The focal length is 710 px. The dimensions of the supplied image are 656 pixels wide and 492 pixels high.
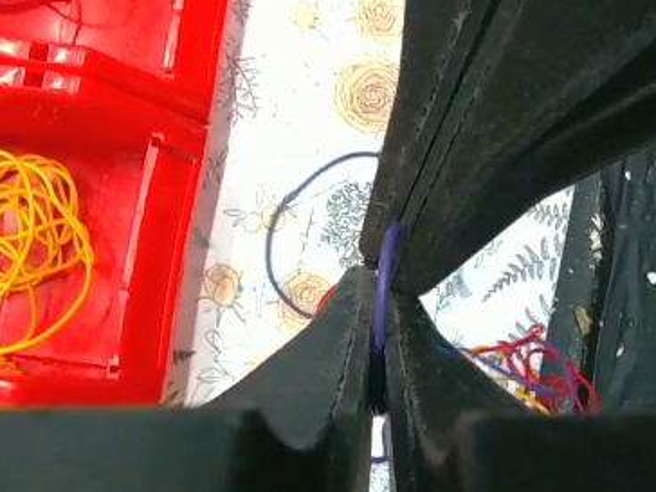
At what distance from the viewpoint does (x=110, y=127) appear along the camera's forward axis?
0.29 metres

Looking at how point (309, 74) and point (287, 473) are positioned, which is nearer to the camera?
point (287, 473)

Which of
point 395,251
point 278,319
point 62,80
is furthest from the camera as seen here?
point 278,319

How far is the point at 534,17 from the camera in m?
0.07

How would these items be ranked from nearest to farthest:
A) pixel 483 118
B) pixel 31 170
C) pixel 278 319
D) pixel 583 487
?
pixel 583 487, pixel 483 118, pixel 31 170, pixel 278 319

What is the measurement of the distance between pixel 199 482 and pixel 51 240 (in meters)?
0.30

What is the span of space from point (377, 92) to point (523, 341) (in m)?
0.14

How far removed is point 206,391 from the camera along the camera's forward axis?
329mm

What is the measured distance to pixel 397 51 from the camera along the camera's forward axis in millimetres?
348

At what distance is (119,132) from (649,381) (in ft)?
0.89

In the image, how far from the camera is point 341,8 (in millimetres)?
350

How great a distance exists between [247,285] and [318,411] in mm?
258

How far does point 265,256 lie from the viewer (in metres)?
0.34

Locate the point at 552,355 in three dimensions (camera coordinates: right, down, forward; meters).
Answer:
(0.110, 0.054, 0.343)

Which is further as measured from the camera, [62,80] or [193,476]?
[62,80]

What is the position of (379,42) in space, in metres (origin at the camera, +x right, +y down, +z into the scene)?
(0.026, -0.102, 0.348)

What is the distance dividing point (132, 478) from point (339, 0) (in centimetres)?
34.4

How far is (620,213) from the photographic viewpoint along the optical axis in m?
0.34

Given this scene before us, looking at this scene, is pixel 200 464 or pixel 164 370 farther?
pixel 164 370

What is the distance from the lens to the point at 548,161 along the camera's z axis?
4.34 inches

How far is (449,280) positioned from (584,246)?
76 millimetres

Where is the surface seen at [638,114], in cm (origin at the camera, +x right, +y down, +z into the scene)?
(5.1, -2.1, 11.0)

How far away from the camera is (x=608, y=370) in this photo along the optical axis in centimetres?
33.7
